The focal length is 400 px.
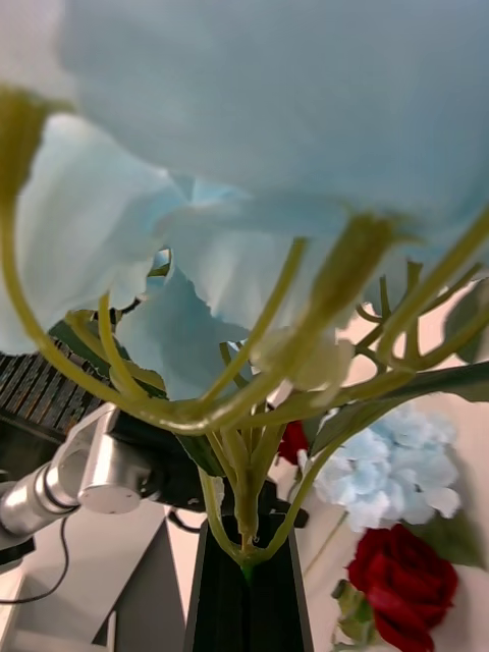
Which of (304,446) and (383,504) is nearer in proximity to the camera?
(383,504)

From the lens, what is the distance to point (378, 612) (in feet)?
1.068

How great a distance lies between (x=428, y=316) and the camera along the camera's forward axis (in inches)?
19.74

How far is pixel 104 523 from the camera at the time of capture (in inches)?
91.76

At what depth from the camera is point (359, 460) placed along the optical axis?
36.3cm

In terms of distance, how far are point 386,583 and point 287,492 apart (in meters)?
0.262

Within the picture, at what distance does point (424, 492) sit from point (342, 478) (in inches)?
2.68

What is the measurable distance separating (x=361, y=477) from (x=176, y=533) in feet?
2.000

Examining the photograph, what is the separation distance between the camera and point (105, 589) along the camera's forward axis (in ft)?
7.604

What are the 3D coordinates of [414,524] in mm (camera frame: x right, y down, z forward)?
(168, 189, 382)

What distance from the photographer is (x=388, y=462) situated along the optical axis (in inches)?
13.62

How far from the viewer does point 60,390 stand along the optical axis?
6.363ft

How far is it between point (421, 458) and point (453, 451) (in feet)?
0.209

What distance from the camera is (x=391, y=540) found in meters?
0.337

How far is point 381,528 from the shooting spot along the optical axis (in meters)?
0.364

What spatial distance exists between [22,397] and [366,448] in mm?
1868

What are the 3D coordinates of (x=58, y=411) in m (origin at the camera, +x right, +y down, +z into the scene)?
(-0.859, 0.398, 1.894)

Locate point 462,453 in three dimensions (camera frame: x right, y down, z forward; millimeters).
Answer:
(212, 121, 378)

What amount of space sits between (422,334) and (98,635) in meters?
2.635
